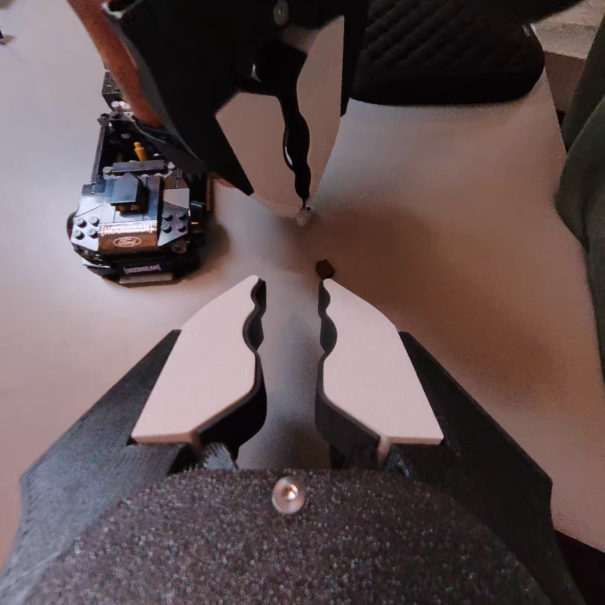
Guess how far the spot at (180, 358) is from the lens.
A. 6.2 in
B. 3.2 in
B. 3.2 in
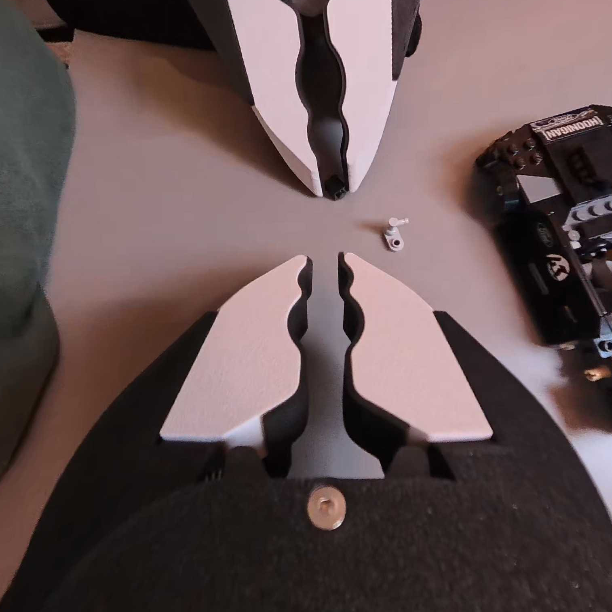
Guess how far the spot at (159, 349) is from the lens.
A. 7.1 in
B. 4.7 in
A. 7.1 in
